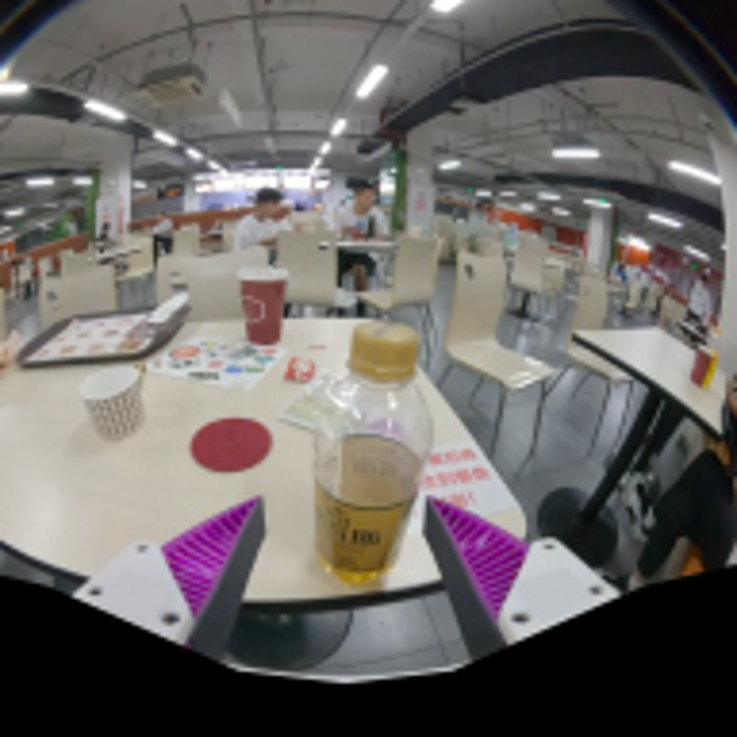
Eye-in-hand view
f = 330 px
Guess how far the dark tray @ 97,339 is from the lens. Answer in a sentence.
The dark tray @ 97,339 has a depth from the camera of 53.0 centimeters.
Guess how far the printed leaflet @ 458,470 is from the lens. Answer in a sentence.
The printed leaflet @ 458,470 has a depth from the camera of 33.0 centimeters.
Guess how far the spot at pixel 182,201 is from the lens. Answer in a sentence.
The spot at pixel 182,201 has a depth from the camera of 595.4 centimeters.
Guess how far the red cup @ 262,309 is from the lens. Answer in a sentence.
The red cup @ 262,309 has a depth from the camera of 54.2 centimeters.
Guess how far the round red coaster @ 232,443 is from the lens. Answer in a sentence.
The round red coaster @ 232,443 has a depth from the camera of 33.1 centimeters.
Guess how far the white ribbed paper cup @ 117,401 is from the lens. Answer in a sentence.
The white ribbed paper cup @ 117,401 has a depth from the camera of 28.7 centimeters.
